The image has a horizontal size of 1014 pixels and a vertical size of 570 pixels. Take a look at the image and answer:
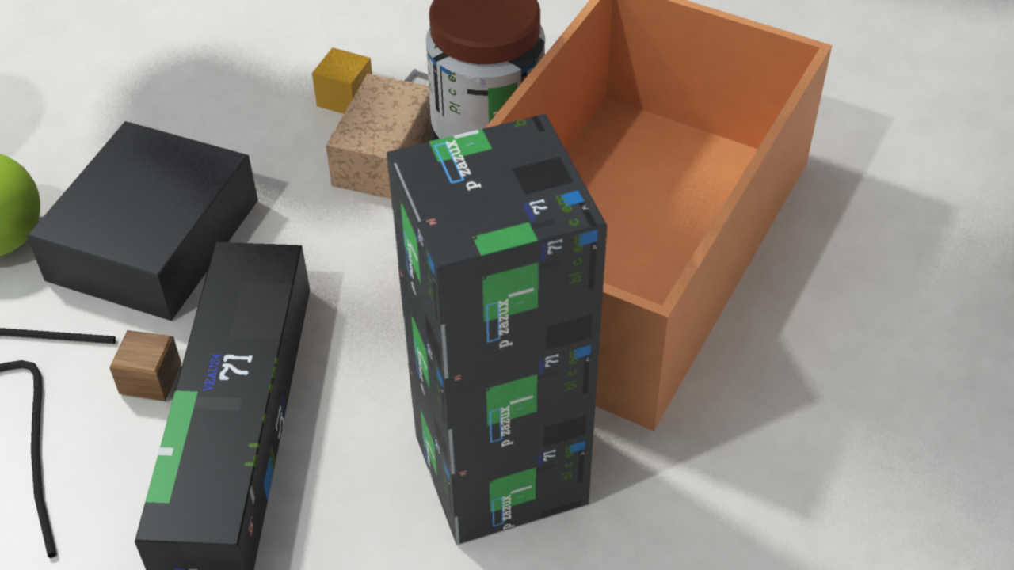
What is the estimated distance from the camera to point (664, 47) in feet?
2.60

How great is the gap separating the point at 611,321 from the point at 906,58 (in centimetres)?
35.0

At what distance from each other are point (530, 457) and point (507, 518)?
0.04 m

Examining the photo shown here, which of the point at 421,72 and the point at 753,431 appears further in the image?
the point at 421,72

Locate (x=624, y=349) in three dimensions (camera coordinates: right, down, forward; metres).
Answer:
(0.056, 0.031, 0.647)

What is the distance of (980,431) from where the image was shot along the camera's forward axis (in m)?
0.68

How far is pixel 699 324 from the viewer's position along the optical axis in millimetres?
686

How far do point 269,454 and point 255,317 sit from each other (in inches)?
2.84

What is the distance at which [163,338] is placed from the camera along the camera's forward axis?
691 mm

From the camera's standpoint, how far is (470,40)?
0.71 metres

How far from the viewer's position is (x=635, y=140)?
32.16 inches

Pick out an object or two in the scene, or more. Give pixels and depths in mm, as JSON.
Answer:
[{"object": "bin", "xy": [672, 166], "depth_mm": 802}]

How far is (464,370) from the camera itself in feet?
1.78

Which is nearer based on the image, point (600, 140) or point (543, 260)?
point (543, 260)

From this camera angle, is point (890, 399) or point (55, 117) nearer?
point (890, 399)

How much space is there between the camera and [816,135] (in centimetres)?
82.3

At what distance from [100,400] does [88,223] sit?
0.322ft

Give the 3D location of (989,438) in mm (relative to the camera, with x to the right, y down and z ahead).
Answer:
(239, 76, 676)
